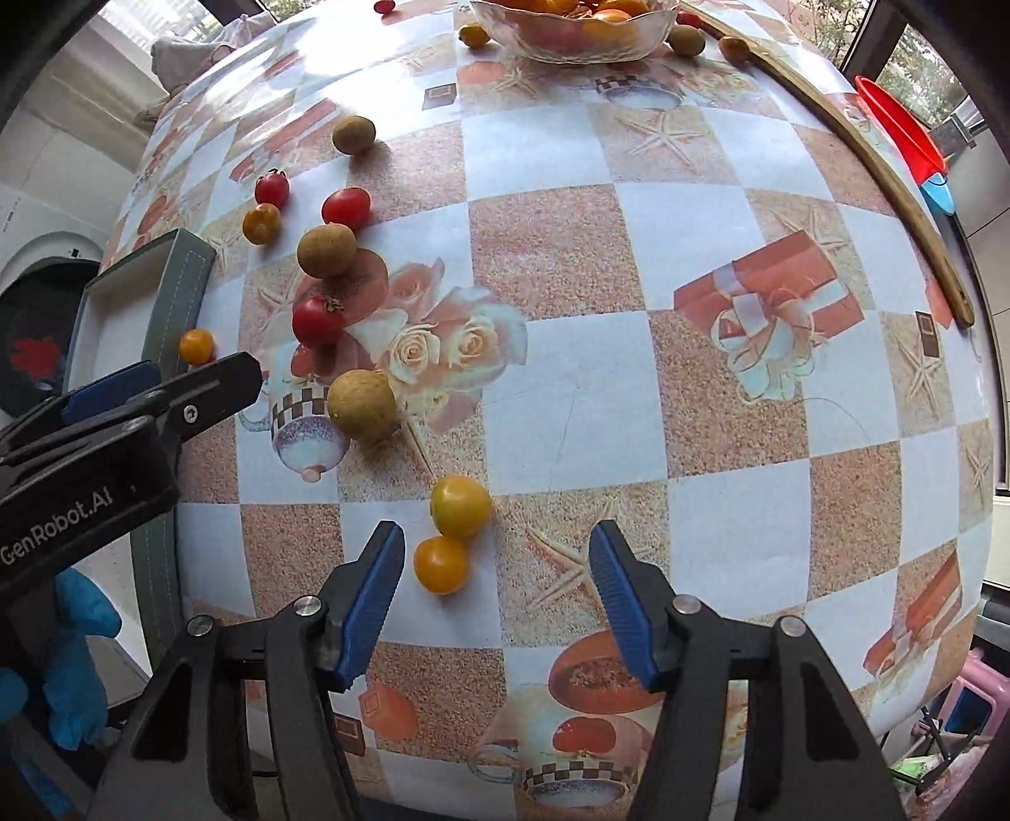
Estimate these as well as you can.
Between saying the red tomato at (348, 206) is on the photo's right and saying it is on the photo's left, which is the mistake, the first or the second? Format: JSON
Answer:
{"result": "the first"}
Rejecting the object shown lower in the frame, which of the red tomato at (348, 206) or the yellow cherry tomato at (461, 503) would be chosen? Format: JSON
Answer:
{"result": "the red tomato"}
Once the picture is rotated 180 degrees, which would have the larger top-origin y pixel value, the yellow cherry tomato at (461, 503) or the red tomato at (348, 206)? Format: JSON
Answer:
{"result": "the red tomato"}
